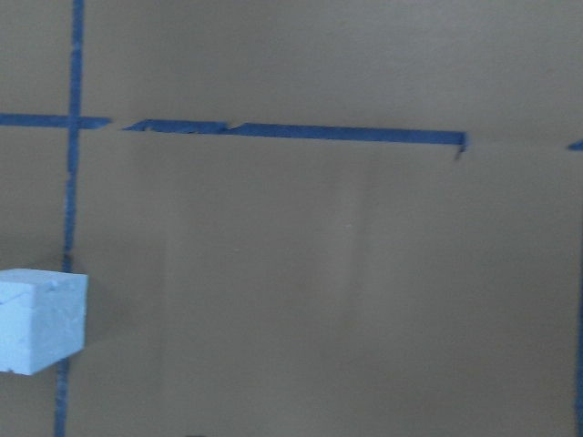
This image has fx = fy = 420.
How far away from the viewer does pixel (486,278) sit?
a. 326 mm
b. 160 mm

a.

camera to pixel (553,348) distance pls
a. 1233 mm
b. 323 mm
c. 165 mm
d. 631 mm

b.

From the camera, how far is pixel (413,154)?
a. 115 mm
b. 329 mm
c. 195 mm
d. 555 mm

b.

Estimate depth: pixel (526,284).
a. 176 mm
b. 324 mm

b.

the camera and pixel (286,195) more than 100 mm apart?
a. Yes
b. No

a.

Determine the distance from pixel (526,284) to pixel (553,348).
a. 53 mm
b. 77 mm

a.

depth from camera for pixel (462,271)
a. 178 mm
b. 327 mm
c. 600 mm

b.

